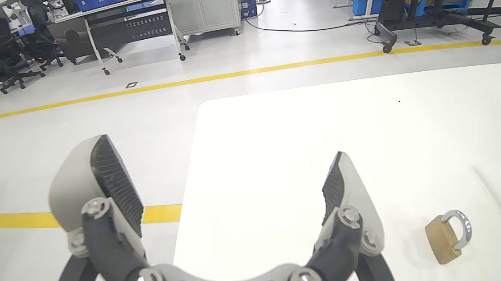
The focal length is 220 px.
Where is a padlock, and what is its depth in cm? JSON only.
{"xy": [447, 237], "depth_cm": 21.1}
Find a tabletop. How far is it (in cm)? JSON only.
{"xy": [289, 130], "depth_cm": 40.3}
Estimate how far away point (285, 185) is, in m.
0.324
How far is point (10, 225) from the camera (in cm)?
120.5
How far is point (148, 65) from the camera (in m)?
2.652
